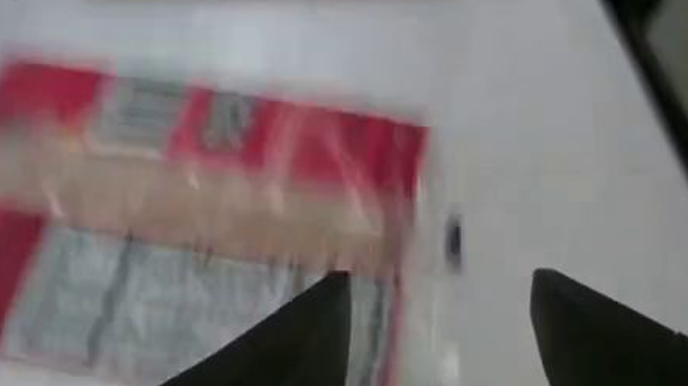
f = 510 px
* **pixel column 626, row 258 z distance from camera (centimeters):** 15.8
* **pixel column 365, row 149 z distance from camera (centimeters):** 18.2
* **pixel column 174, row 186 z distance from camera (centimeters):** 17.7
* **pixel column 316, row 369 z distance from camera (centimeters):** 7.7
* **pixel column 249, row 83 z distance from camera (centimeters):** 19.7
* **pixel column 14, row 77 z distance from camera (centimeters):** 20.1
